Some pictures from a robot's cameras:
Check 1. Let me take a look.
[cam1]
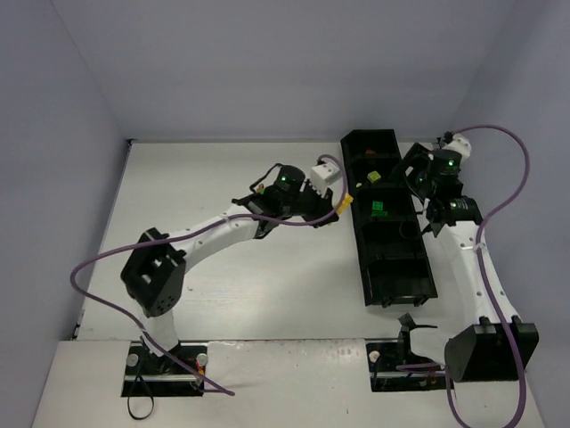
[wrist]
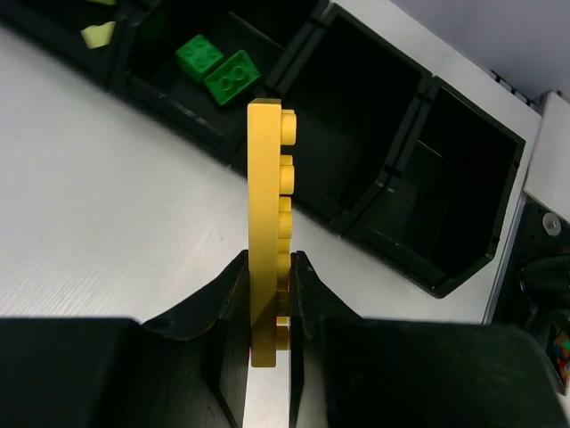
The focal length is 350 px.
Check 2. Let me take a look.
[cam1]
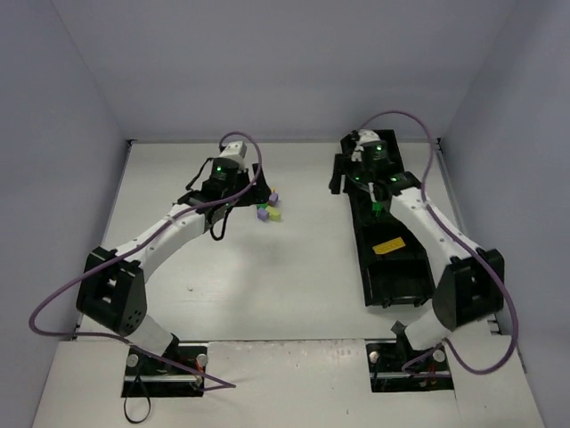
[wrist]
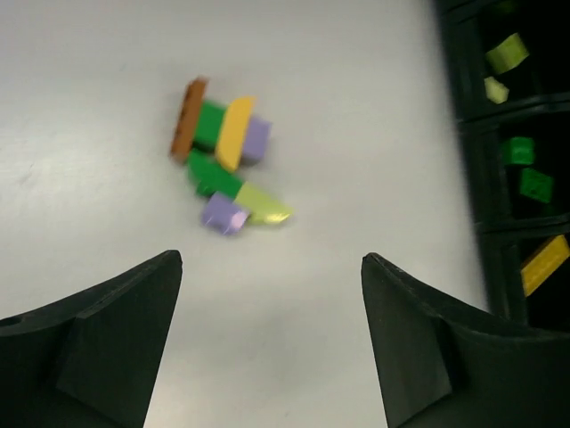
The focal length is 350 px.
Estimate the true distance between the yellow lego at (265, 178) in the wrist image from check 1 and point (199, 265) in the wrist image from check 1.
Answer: About 21.6cm
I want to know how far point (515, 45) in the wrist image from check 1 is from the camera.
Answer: About 47.9cm
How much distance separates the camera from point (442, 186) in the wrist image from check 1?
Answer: About 40.2cm
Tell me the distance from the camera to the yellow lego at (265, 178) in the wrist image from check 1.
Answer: About 10.8cm
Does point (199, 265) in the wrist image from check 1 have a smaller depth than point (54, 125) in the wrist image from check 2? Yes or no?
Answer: No
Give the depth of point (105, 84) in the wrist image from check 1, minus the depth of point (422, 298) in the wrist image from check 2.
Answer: 19.5cm
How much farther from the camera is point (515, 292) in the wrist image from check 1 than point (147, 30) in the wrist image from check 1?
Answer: About 11.2cm
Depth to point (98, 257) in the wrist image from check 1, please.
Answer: About 28.5cm
